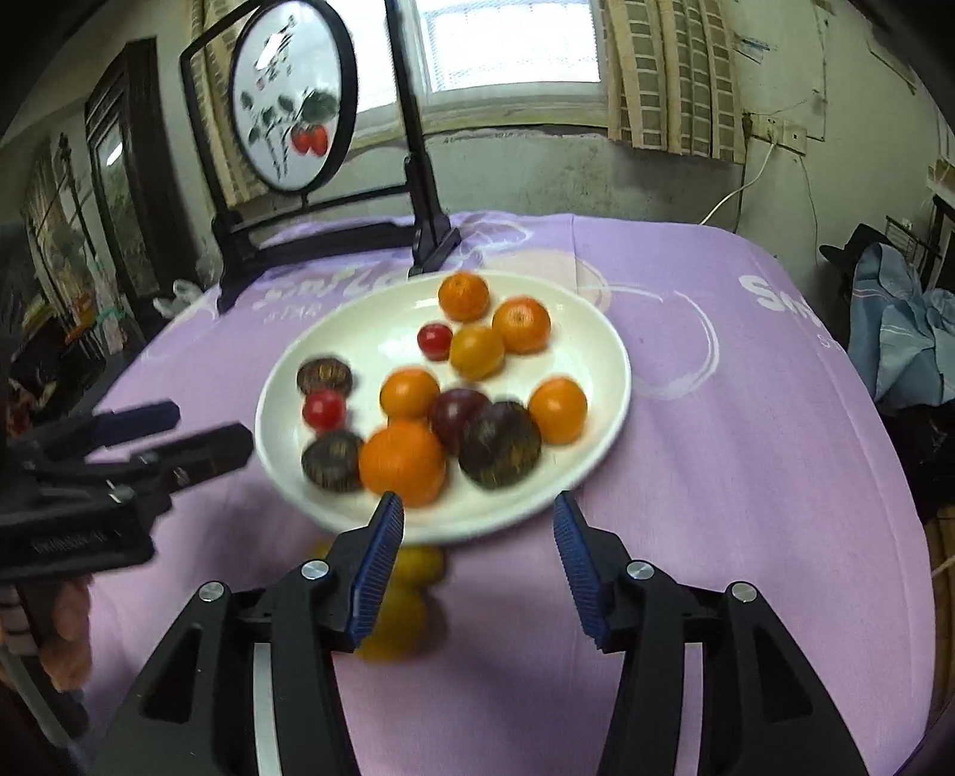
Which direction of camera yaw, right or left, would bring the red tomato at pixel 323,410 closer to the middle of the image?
left
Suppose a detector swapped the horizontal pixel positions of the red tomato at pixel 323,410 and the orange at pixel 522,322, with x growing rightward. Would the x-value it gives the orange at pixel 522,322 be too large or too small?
too small
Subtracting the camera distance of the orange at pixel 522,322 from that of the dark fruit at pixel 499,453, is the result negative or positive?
negative
